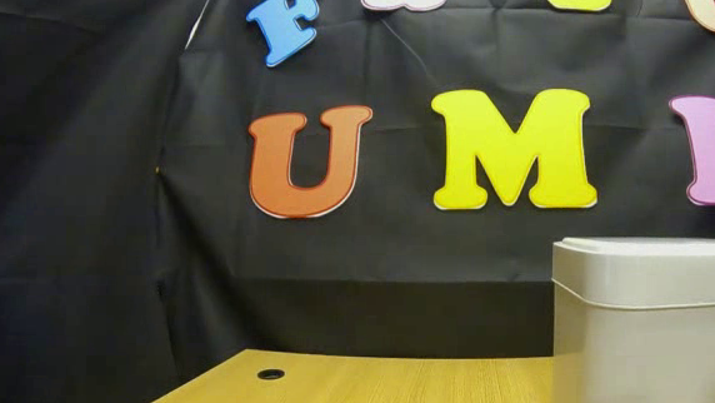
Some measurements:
Nearer to camera: the garbage bin at (660, 367), or pixel (653, 153)?
The garbage bin at (660, 367).
Depth order question: does pixel (435, 194) come after pixel (480, 396) going away from the camera? Yes or no?
Yes.
quick check: pixel (699, 300) or pixel (606, 38) closer to cam?
Pixel (699, 300).
